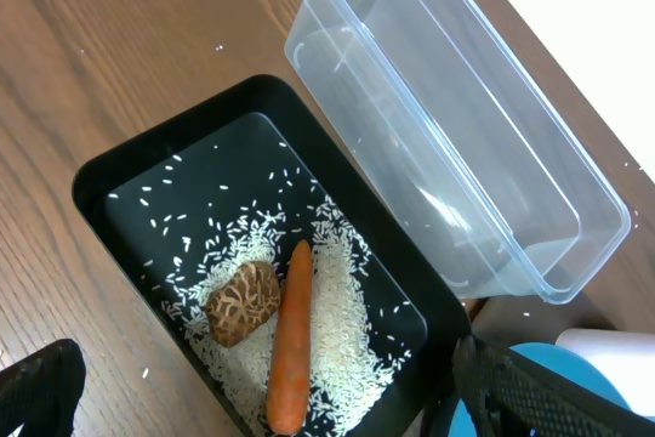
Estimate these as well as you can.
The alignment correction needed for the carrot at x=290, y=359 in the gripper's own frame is 1.4 centimetres to the right and 13.2 centimetres down.
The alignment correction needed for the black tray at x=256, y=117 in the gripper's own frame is 1.2 centimetres to the left and 0.0 centimetres up.
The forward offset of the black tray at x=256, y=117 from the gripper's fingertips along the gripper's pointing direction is 28.0 centimetres.
